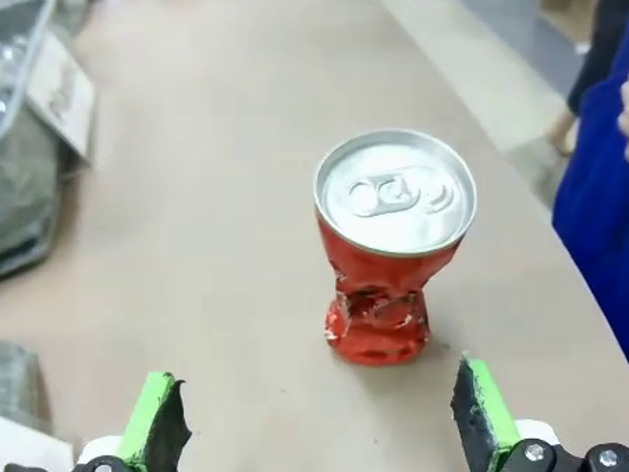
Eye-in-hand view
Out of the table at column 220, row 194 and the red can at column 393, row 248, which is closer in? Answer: The red can.
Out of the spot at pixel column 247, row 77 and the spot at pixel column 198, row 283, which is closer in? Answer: The spot at pixel column 198, row 283.
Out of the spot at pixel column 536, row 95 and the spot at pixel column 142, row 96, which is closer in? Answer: The spot at pixel column 142, row 96.
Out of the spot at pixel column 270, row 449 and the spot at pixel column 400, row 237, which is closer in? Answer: The spot at pixel column 400, row 237.
